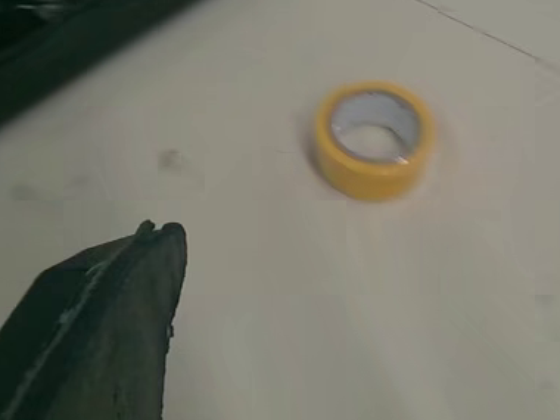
1. Looking at the picture, what's the actual width of the tape roll located at <380, 103>?
Close to 0.045 m.
2. What's the camera depth reading for the tape roll located at <380, 103>?
I'd estimate 0.229 m.
